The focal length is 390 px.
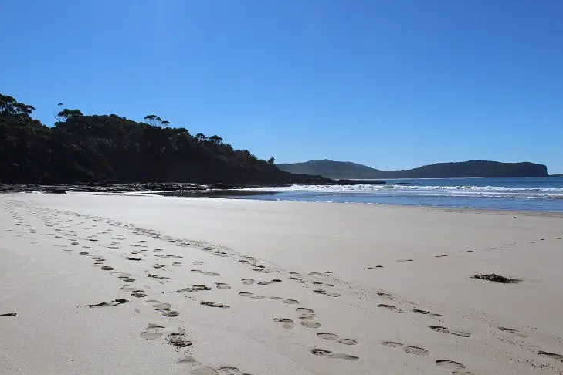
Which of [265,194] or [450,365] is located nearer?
[450,365]

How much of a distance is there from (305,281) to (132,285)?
172 cm

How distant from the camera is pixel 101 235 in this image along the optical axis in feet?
22.5

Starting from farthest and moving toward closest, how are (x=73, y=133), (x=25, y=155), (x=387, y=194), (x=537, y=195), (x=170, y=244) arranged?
(x=73, y=133), (x=25, y=155), (x=387, y=194), (x=537, y=195), (x=170, y=244)

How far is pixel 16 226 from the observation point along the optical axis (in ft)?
25.6

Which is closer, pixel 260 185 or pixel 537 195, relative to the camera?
pixel 537 195

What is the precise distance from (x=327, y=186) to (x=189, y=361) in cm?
6564

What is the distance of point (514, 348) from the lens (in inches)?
97.4

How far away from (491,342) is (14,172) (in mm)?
52962

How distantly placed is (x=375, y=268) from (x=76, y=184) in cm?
4250

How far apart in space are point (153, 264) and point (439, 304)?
3.18 m

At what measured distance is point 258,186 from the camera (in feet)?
212

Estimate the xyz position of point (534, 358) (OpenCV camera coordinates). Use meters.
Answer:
(1.53, 1.04, 2.34)

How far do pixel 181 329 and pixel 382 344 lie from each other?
52.4 inches

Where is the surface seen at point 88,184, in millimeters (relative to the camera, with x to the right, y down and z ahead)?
(-20938, -374, 41972)

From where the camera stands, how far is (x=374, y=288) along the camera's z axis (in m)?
3.89

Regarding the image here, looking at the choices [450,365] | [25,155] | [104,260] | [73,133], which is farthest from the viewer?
[73,133]

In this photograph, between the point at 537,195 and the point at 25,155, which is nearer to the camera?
the point at 537,195

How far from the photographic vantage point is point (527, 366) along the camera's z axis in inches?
88.3

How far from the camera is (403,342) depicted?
8.25 ft

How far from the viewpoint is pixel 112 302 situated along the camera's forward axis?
3162 mm

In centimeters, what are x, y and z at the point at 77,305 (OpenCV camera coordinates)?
(-161, 94, 306)

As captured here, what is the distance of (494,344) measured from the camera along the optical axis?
2523mm
